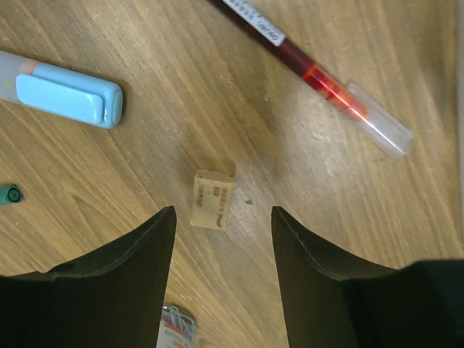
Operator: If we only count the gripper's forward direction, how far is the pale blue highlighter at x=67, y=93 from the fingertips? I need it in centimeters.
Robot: Roughly 3.5cm ahead of the tips.
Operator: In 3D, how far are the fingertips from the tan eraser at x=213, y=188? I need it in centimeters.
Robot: The fingertips are 1.6cm from the tan eraser at x=213, y=188.
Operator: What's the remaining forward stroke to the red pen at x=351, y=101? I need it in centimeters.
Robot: Still 3.3cm.
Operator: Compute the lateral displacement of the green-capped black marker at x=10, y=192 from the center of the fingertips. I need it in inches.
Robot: That's 5.2in to the left.
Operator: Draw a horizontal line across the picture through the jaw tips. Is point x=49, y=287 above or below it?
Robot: Point x=49, y=287 appears below the jaw tips in the picture.
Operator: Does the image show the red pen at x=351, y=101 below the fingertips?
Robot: No.
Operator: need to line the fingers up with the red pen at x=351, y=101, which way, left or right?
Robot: Should be right.
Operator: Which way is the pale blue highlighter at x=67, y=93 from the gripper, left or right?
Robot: That's left.
